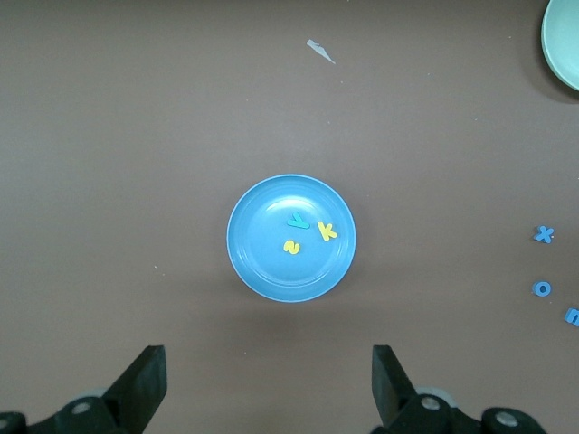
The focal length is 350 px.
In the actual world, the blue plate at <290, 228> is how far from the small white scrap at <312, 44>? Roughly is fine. About 29 cm
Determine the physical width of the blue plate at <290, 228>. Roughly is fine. About 19 cm
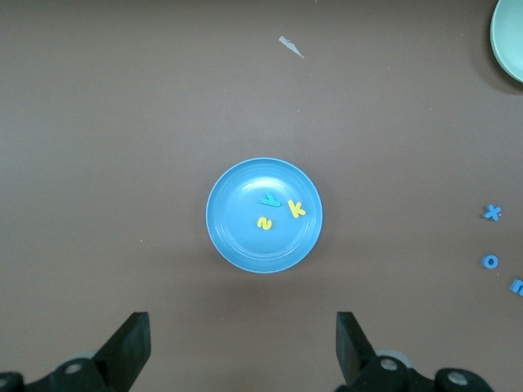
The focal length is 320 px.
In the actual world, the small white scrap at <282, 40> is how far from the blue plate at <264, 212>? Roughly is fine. About 30 cm
